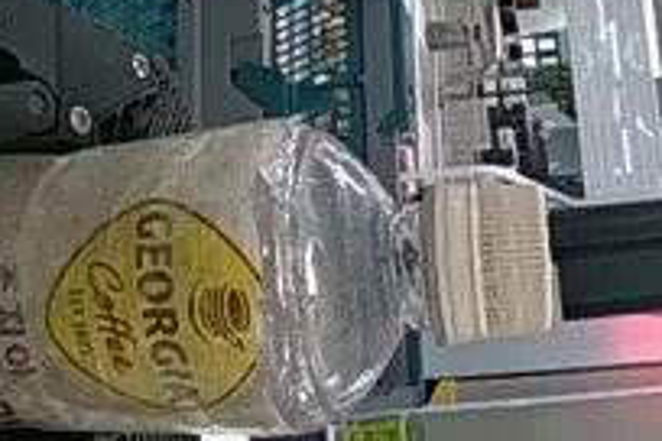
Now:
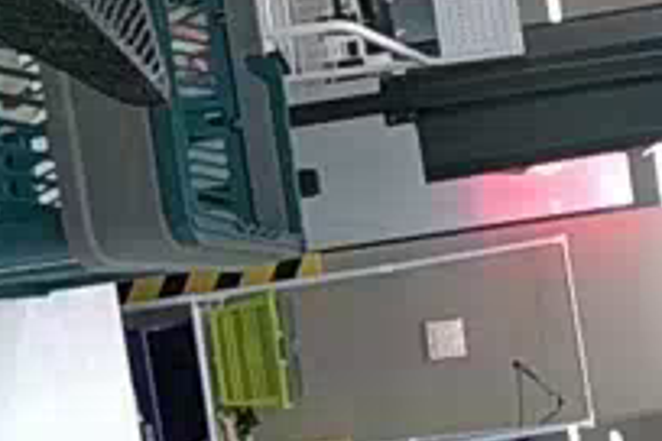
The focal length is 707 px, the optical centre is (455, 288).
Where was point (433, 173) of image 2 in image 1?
[572, 310]
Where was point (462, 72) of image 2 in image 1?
[605, 214]
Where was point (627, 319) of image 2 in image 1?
out of view
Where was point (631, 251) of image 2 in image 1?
out of view
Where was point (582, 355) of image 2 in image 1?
out of view
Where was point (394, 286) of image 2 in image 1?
[526, 421]
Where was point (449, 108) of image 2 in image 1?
[592, 248]
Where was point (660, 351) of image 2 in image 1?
out of view
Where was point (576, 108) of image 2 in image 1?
out of view
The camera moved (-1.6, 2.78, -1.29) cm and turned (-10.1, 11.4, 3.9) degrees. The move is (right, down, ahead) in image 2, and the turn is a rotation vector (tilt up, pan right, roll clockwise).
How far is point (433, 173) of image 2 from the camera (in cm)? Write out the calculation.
Match in image 1: (572, 310)
Lens distortion: small
Corrected for the turn = (572, 310) rotated by (10.1, -11.4, -3.9) degrees = (427, 182)
Shift in y = 182 − 173 = 9 px, too small to triangulate
Depth ≈ 174.6 cm
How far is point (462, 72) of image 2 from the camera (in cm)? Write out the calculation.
Match in image 1: (605, 214)
Lens distortion: small
Corrected for the turn = (605, 214) rotated by (10.1, -11.4, -3.9) degrees = (455, 81)
Shift in y = 81 − 72 = 9 px, too small to triangulate
Depth ≈ 163.9 cm
